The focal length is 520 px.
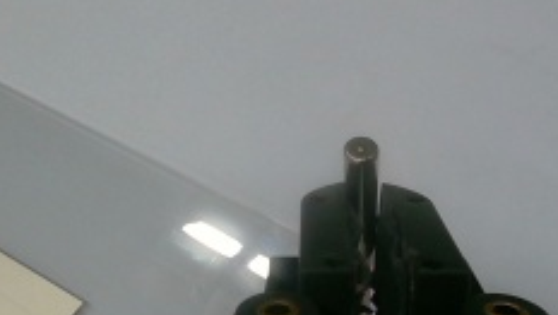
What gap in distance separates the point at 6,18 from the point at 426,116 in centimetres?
22.9

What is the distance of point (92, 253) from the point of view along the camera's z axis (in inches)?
6.80

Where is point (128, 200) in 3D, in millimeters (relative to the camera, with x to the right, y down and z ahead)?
(-53, 16, 187)

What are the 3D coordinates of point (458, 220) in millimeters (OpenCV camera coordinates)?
(56, 20, 160)

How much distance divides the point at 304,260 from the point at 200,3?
0.714 feet

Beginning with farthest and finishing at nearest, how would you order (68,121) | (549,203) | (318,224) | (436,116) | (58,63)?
(58,63) > (68,121) > (436,116) > (549,203) > (318,224)

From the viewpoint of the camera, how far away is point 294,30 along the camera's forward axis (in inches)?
9.63

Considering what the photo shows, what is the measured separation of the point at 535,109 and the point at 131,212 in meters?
0.149

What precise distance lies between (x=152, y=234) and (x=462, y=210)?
0.101 metres

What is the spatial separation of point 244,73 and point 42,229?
0.100m

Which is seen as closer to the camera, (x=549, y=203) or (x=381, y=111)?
(x=549, y=203)

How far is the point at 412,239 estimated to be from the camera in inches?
3.19

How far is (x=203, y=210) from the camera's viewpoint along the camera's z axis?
0.585 ft

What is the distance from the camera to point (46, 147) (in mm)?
213

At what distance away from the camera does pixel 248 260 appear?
0.162m

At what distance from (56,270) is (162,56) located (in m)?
0.112

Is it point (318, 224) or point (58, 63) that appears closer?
point (318, 224)

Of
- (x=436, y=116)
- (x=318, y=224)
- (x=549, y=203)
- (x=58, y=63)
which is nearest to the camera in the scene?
(x=318, y=224)

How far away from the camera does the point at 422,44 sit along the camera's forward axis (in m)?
0.223

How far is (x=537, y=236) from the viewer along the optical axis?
151 millimetres

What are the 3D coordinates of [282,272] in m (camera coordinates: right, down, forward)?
(0.001, 0.019, 0.086)

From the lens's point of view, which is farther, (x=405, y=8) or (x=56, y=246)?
(x=405, y=8)

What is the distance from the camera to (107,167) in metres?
0.201
